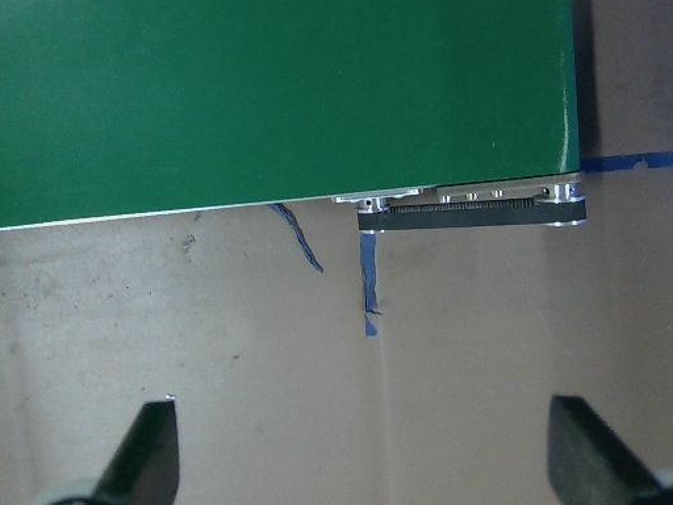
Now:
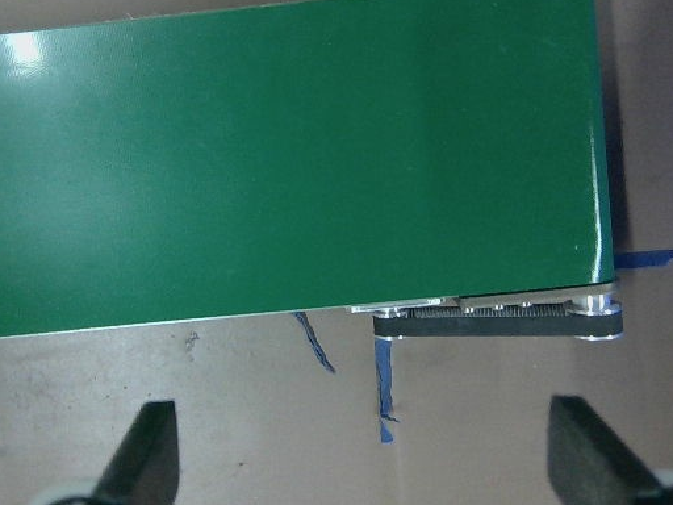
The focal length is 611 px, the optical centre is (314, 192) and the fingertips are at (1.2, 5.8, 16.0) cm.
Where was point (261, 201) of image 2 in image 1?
[248, 96]
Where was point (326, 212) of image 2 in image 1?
[311, 106]
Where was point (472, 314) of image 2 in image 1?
[449, 207]
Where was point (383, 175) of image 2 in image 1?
[364, 70]
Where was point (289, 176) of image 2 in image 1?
[275, 72]
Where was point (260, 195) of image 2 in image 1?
[247, 90]
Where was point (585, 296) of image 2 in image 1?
[552, 185]
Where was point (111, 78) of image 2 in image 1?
out of view
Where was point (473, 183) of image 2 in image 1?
[450, 78]
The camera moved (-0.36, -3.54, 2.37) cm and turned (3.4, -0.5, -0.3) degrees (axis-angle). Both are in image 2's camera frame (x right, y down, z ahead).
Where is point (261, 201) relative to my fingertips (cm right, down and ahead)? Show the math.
Same point in image 1: (248, 96)
Lens distortion: small
With the camera's turn undone = (248, 96) rotated by (-3.4, 0.5, 0.3) degrees = (254, 133)
Parallax in y = 133 − 201 = -68 px
Pixels from centre = 133 − 192 = -59 px
Depth = (focal length × move down − pixels from centre × move ahead) / parallax = (611 × (-3.54) − (-59) × 2.37) / (-68) = (-2162.94 − (-139.83)) / (-68) = -2023.11 / (-68) = 29.8 cm
Right of the camera = (x − centre x) × depth / focal length = (261 − 314) × 29.8 / 611 = -2.6 cm
Down from the camera = (y − centre y) × depth / focal length = (201 − 192) × 29.8 / 611 = 0.4 cm
Offset = (right, down, depth) − fingertips = (-2.6, 0.4, 29.8) − (1.2, 5.8, 16.0) = (-3.8, -5.4, 13.8) cm
Between the fingers? no
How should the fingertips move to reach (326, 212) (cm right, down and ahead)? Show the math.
Same point in image 1: (311, 106)
Lens distortion: small
With the camera's turn undone = (311, 106) rotated by (-3.4, 0.5, 0.3) degrees = (317, 143)
Parallax in y = 143 − 212 = -69 px
Pixels from centre = 143 − 192 = -49 px
Depth = (focal length × move down − pixels from centre × move ahead) / parallax = (611 × (-3.54) − (-49) × 2.37) / (-69) = (-2162.94 − (-116.13)) / (-69) = -2046.81 / (-69) = 29.7 cm
Right of the camera = (x − centre x) × depth / focal length = (326 − 314) × 29.7 / 611 = 0.6 cm
Down from the camera = (y − centre y) × depth / focal length = (212 − 192) × 29.7 / 611 = 1.0 cm
Offset = (right, down, depth) − fingertips = (0.6, 1.0, 29.7) − (1.2, 5.8, 16.0) = (-0.6, -4.8, 13.7) cm
Between the fingers? no
